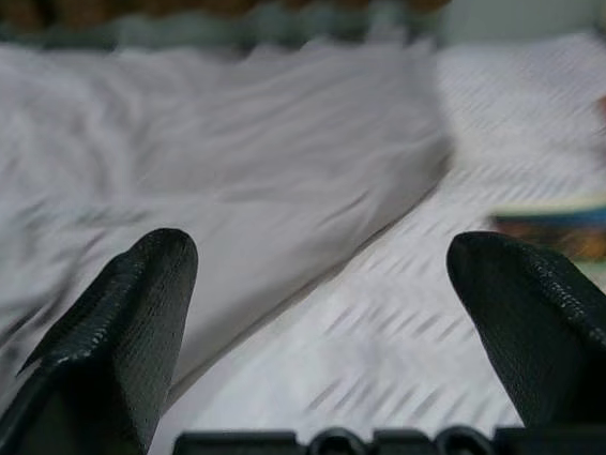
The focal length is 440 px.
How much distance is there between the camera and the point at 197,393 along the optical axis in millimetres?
338

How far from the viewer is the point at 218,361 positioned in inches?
13.96

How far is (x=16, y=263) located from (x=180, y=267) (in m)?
0.395

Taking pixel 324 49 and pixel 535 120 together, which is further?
pixel 324 49

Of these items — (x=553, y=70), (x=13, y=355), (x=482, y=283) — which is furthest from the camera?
(x=553, y=70)

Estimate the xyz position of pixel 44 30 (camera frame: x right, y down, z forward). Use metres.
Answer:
(-0.612, -0.466, 1.011)

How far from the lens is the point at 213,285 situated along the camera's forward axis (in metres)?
0.383

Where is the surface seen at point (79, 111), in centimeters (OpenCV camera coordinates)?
(-41.4, -21.4, 79.5)

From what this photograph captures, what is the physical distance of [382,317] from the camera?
38.6cm

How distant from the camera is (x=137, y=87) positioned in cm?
87.8

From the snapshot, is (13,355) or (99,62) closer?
(13,355)

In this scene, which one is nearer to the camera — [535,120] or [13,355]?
[13,355]

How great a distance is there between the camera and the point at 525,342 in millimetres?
77

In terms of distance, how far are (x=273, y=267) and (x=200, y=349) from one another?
98 mm

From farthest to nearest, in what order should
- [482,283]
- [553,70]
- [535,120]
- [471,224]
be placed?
[553,70], [535,120], [471,224], [482,283]

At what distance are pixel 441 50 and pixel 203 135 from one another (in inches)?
23.79

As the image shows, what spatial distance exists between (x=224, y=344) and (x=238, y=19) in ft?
2.507

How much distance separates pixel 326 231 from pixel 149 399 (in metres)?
0.369

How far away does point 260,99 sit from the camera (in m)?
0.804

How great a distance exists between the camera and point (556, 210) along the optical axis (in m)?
0.488

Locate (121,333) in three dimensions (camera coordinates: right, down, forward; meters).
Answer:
(-0.026, 0.015, 0.063)

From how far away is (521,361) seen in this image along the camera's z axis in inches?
3.07

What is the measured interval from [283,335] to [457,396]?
0.145 meters
